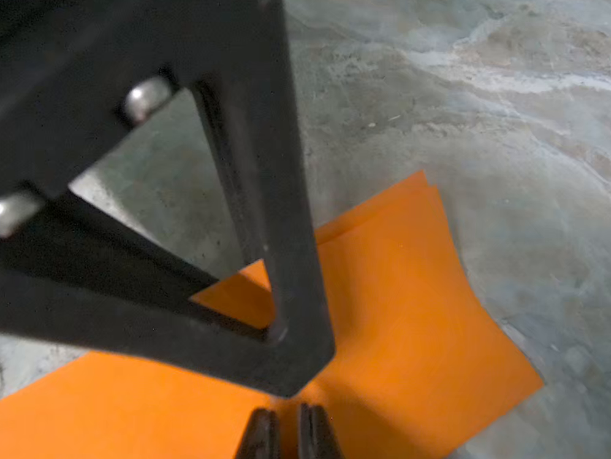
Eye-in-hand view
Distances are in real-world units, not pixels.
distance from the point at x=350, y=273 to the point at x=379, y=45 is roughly 9.5 centimeters
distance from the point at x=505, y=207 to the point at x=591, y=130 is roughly 4.8 centimeters
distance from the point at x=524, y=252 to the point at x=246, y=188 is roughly 9.4 centimeters
